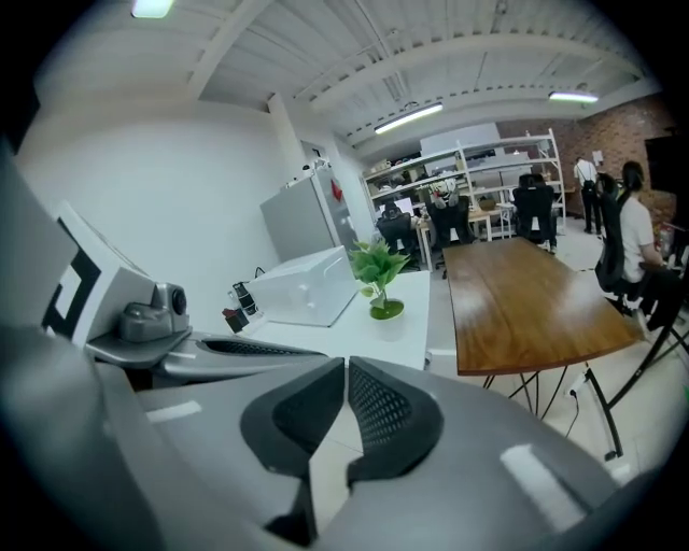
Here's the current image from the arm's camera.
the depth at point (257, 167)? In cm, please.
116.4 cm

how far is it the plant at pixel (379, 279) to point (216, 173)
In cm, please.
133.8 cm

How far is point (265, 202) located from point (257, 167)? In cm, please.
43.1 cm

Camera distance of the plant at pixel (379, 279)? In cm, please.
38.9 cm

